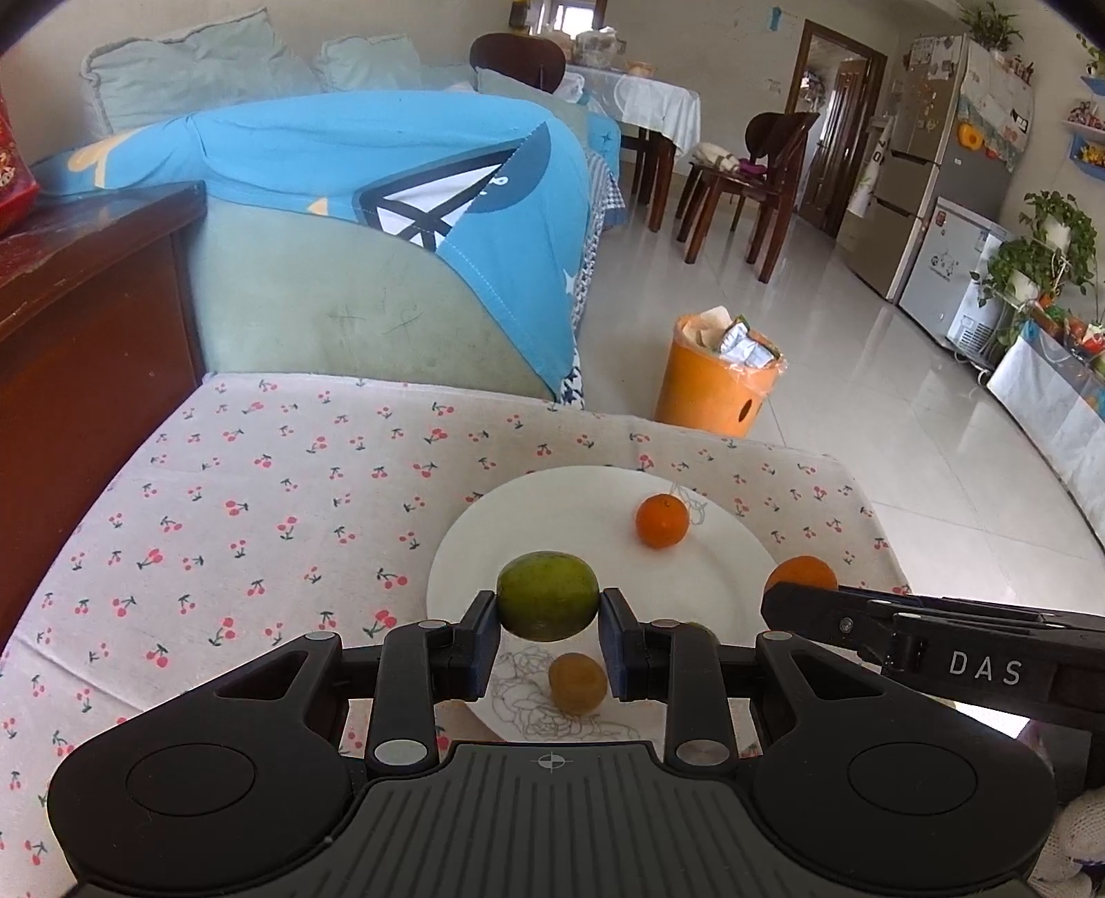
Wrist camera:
Comparing how far the orange seen at [661, 516] and the green fruit seen at [546, 593] are from the camera, the farther is the orange.
The orange seen at [661, 516] is approximately 3.3 cm in width.
Measured from the camera, the brown fruit seen at [577, 677] is 21.8 cm away.
